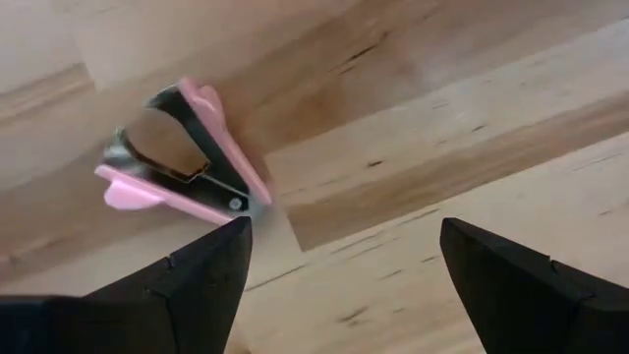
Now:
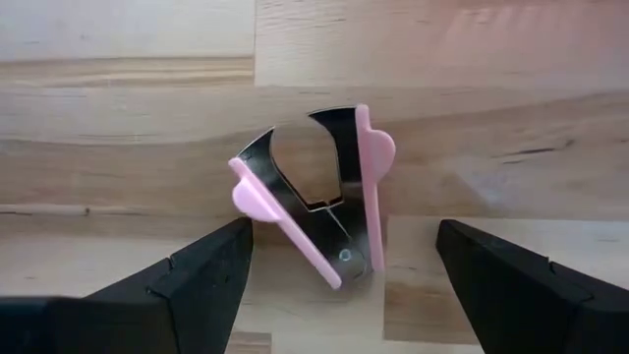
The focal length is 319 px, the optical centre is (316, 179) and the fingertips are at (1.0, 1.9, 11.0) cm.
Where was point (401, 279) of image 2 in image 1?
[296, 202]
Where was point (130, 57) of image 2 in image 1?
out of view
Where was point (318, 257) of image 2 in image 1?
[215, 214]
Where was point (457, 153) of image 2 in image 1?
[298, 81]
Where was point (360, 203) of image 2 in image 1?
[225, 158]
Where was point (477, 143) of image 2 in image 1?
[311, 65]
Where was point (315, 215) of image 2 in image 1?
[197, 183]
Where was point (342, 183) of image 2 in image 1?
[202, 148]
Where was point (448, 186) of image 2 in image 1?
[302, 112]
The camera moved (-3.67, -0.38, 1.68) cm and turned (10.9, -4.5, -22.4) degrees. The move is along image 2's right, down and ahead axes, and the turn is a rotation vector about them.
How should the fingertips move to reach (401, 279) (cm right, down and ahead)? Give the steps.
Match in image 1: (296, 202)
Lens distortion: small
Without the rotation = (296, 202) rotated by (-10.9, 4.5, 22.4) degrees = (301, 258)
Shift in x = 301 - 401 = -100 px
Pixels from centre = 301 - 316 = -15 px
Depth = (focal length · move right - pixels from centre · move ahead) / shift = (319 · (-3.67) - (-15) · 1.68) / (-100) = (-1170.73 - (-25.2)) / (-100) = -1145.53 / (-100) = 11.5 cm
Right of the camera = (x - centre x) · depth / focal length = (401 - 316) · 11.5 / 319 = 3.1 cm
Down from the camera = (y - centre y) · depth / focal length = (279 - 179) · 11.5 / 319 = 3.6 cm
Offset = (right, down, depth) - fingertips = (3.1, 3.6, 11.5) - (1.0, 1.9, 11.0) = (2.1, 1.7, 0.5) cm
Would the fingertips close on that exact spot? maybe
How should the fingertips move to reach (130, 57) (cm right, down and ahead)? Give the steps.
Match in image 1: out of view, so can't triangulate
Depth by eye ≈ 11.8 cm
Right of the camera = (x - centre x) · depth / focal length = (130 - 316) · 11.8 / 319 = -6.9 cm
Down from the camera = (y - centre y) · depth / focal length = (57 - 179) · 11.8 / 319 = -4.5 cm
Offset = (right, down, depth) - fingertips = (-6.9, -4.5, 11.8) - (1.0, 1.9, 11.0) = (-7.9, -6.4, 0.8) cm
Would the fingertips close on that exact spot? no
